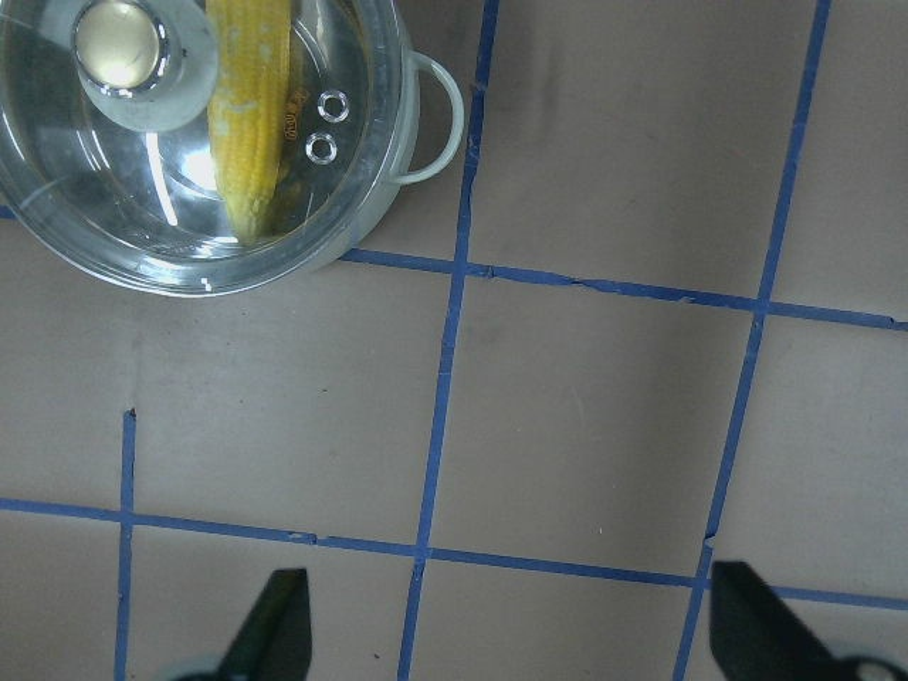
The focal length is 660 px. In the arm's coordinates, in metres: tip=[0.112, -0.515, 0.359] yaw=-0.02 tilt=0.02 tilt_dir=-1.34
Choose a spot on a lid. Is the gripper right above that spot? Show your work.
Lid: at (187, 91)
Going straight down, the gripper lands at: (471, 355)
Gap right in the picture ≈ -0.138 m
Gap up in the picture ≈ 0.159 m
Picture right, in the arm's axes = (cos(yaw), sin(yaw)) = (cos(-0.02), sin(-0.02)) = (1.000, -0.020)
Picture up, in the arm's axes = (-sin(yaw), cos(yaw)) = (0.020, 1.000)
Move = gap right × picture right + gap up × picture up = -0.138 × (1.000, -0.020) + 0.159 × (0.020, 1.000) = (-0.135, 0.162) m
New position = tip + move = (0.112, -0.515) + (-0.135, 0.162) = (-0.023, -0.353) m
Distance to move = √((-0.135)² + 0.162²) = 0.211 m
Lined up (within 0.02 m)? 0.211 ≥ 0.02, so no
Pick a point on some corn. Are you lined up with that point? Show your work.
Corn: at (247, 105)
Going straight down, the gripper lands at: (471, 355)
Gap right in the picture ≈ -0.130 m
Gap up in the picture ≈ 0.167 m
Picture right, in the arm's axes = (cos(yaw), sin(yaw)) = (cos(-0.02), sin(-0.02)) = (1.000, -0.020)
Picture up, in the arm's axes = (-sin(yaw), cos(yaw)) = (0.020, 1.000)
Move = gap right × picture right + gap up × picture up = -0.130 × (1.000, -0.020) + 0.167 × (0.020, 1.000) = (-0.127, 0.170) m
New position = tip + move = (0.112, -0.515) + (-0.127, 0.170) = (-0.015, -0.345) m
Distance to move = √((-0.127)² + 0.170²) = 0.212 m
Lined up (within 0.02 m)? 0.212 ≥ 0.02, so no
